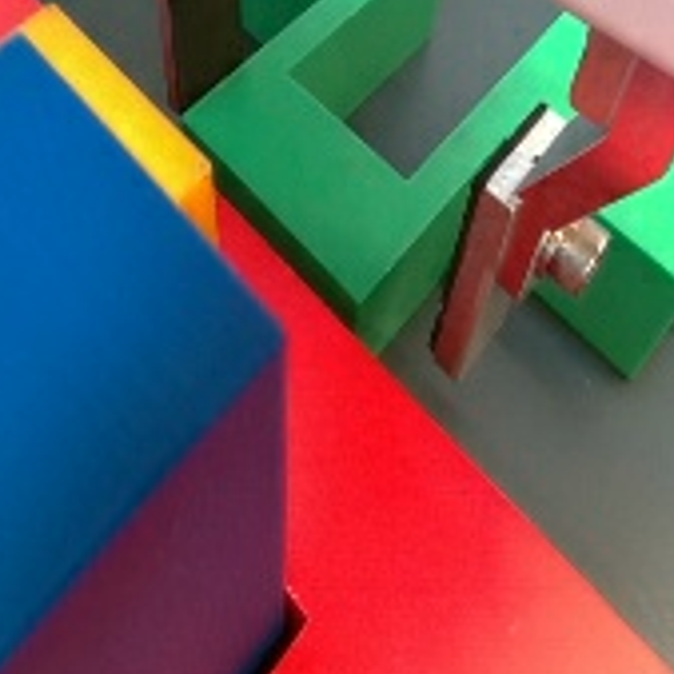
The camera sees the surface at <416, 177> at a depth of 15 cm.
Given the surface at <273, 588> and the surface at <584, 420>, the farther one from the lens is the surface at <584, 420>.
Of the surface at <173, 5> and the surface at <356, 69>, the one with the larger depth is the surface at <356, 69>.
